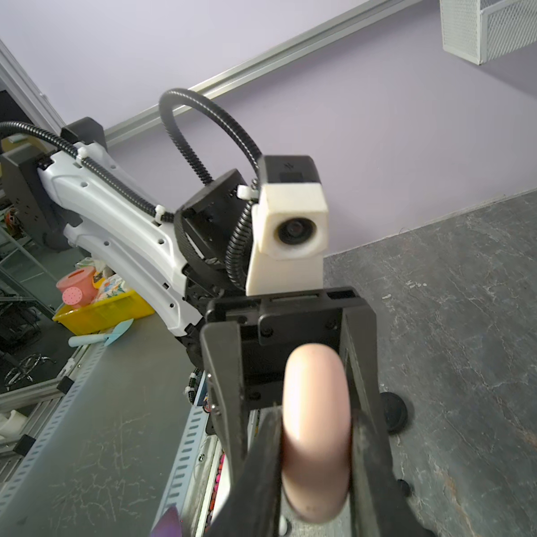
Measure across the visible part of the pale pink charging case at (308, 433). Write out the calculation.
Real span ≈ 1.9 cm
Opposite edges: (283, 433), (350, 433)
Span in pixels = 350 − 283 = 67 px
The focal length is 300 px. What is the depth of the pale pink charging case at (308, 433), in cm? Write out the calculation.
Distance from the camera = focal length × real span ÷ span in pixels = 300 × 1.9 ÷ 67 = 8.5 cm
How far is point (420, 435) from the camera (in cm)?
36.5
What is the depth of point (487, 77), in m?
0.555
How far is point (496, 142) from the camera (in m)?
0.611
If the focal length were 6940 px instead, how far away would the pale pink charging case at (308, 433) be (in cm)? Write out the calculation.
Distance from the camera = focal length × real span ÷ span in pixels = 6940 × 1.9 ÷ 67 = 196.8 cm
